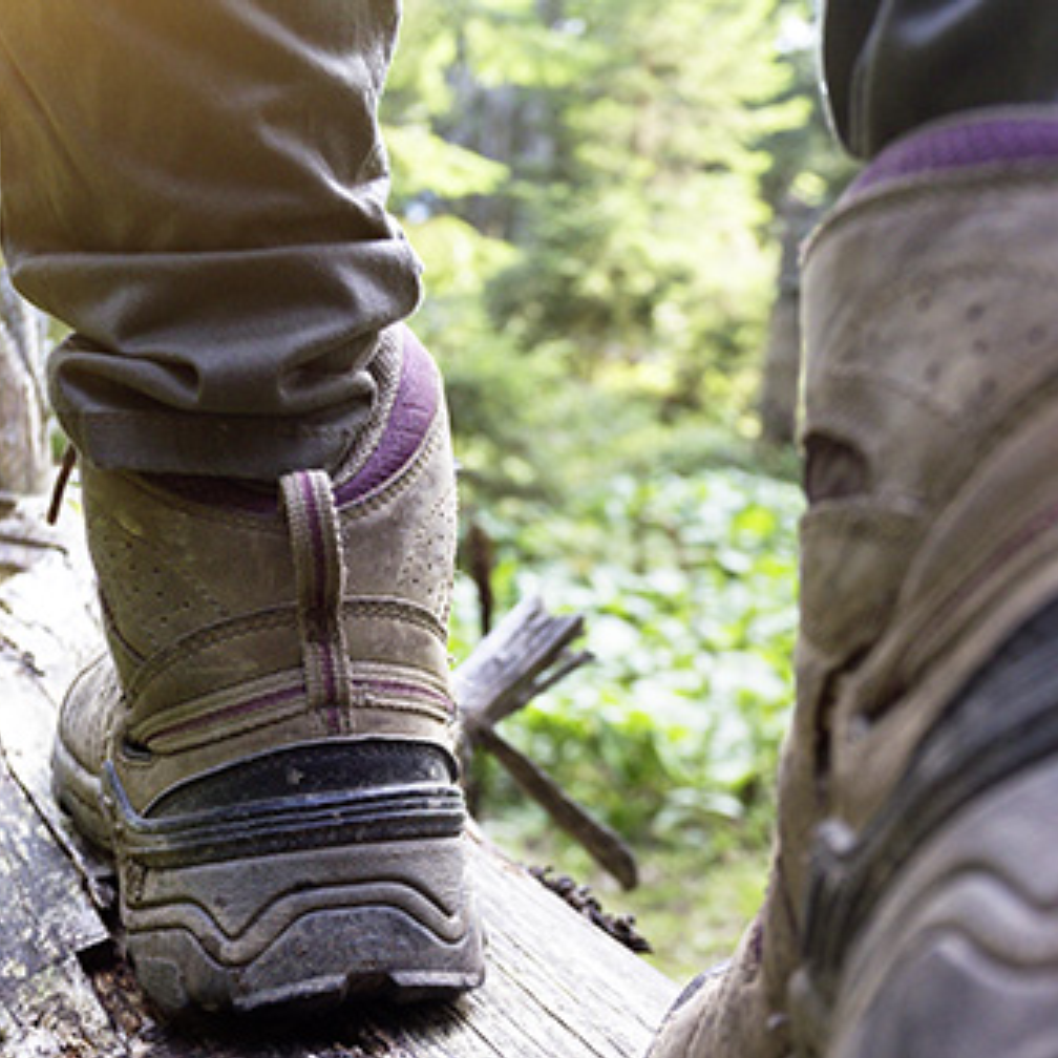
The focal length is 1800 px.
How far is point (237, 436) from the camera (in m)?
0.406
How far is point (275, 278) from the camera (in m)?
0.401
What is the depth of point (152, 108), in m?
0.389
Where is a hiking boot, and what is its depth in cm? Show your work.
Pixel: (281, 722)
Endpoints: (262, 1006), (395, 332)
Span in pixels = sqrt((395 - 262)**2 + (1006 - 332)**2) = 687 px
Real span ~ 15.5 cm
Distance from the camera = focal length * real span / span in pixels = 1800 * 15.5 / 687 = 40.6 cm
